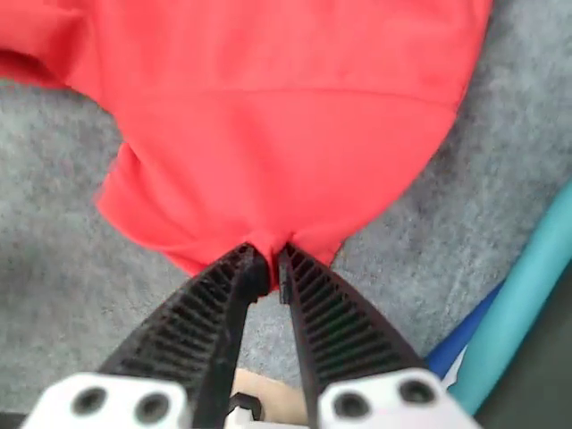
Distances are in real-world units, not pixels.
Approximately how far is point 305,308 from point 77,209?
16.4 centimetres

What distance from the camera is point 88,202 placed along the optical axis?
217 mm

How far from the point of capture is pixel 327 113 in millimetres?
186

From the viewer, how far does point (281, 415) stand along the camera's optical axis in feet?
0.781

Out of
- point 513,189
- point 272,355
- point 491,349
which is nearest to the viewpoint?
point 491,349

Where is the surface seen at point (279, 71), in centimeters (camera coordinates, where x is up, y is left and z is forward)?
(6.5, 0.1, 19.2)

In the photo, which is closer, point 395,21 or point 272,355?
point 395,21

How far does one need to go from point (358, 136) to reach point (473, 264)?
0.094 metres

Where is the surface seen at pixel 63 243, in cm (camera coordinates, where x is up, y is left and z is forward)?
(-1.9, 11.9, 22.3)

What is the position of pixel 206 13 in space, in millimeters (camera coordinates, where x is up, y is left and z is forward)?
(91, 35, 191)

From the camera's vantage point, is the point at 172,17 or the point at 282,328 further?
the point at 282,328

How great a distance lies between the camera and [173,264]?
8.70 inches

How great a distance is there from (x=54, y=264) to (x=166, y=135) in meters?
0.103

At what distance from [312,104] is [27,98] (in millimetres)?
146

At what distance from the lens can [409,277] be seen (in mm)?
213

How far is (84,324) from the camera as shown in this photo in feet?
0.761

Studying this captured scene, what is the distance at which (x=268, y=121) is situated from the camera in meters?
0.188

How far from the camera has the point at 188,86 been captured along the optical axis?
19.6 centimetres

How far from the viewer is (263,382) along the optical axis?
0.767 ft

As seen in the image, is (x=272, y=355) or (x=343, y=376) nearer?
(x=343, y=376)

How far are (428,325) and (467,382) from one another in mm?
44

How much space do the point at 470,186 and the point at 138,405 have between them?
182mm

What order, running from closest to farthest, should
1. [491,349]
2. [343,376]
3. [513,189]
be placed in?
[343,376] < [491,349] < [513,189]
